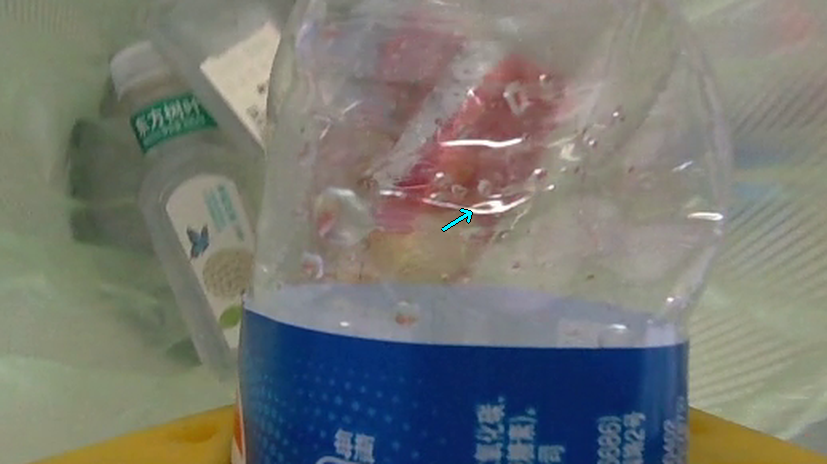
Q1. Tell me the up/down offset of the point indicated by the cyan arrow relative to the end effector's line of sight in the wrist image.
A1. Relative to where the jaws point in the wrist view, the point indicated by the cyan arrow is 0.042 metres up.

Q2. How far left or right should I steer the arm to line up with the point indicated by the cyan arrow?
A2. The horizontal offset in the image from the tool tip to the point indicated by the cyan arrow is 0.004 metres to the right.

